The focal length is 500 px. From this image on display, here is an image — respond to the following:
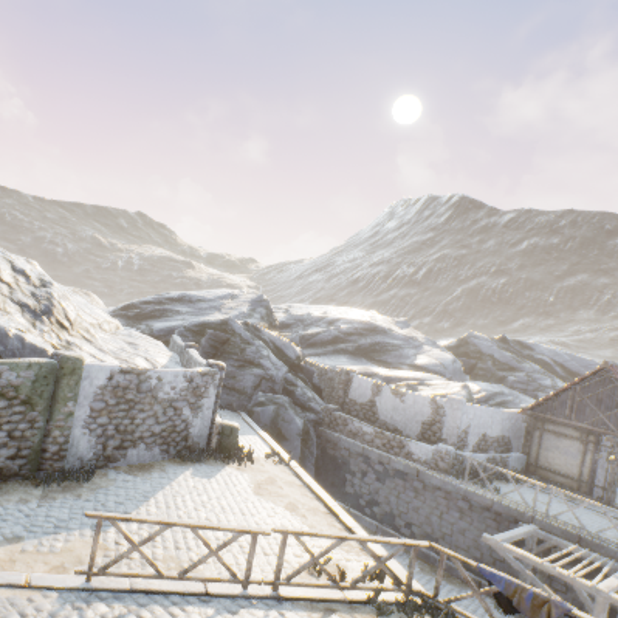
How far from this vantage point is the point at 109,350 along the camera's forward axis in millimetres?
20544

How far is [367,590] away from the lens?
35.2ft

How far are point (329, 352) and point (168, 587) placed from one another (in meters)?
27.4

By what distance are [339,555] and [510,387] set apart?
105 feet

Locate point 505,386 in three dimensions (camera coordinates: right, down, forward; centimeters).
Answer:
(1477, 603, 4121)

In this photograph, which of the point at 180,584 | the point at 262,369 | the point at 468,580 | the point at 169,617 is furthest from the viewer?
the point at 262,369

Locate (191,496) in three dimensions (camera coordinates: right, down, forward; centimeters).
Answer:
(-328, 513, 1328)

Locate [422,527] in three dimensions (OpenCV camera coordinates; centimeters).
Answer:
(448, 910, 2174)

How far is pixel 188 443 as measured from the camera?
54.1 ft

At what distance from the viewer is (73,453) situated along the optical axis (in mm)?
12787

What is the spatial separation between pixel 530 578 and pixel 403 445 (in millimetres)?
8069

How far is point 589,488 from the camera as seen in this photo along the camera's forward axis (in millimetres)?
23787

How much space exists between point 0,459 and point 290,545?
23.8 ft

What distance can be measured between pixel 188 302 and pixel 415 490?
20098 mm

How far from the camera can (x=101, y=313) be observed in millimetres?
28887

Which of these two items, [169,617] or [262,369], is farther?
[262,369]

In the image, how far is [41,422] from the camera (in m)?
11.9

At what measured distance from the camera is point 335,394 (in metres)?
27.4

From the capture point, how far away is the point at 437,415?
23.5 meters

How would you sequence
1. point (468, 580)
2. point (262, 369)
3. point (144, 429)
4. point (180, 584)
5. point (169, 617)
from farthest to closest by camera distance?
point (262, 369)
point (144, 429)
point (468, 580)
point (180, 584)
point (169, 617)

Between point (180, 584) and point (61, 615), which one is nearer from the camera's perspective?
point (61, 615)

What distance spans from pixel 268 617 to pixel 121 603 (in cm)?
259
